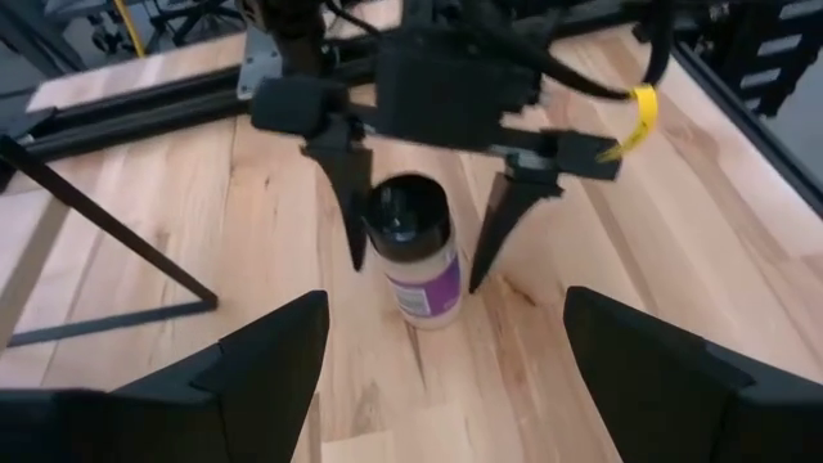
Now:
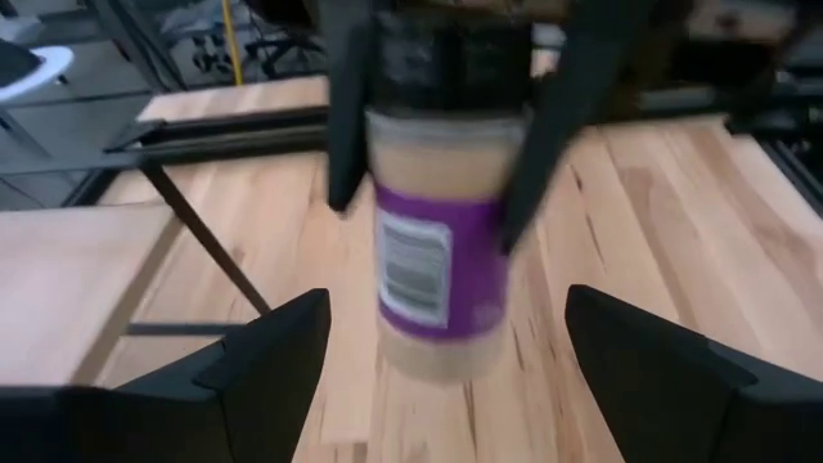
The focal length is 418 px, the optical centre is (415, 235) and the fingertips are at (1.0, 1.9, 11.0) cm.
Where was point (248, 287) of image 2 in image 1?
[170, 266]
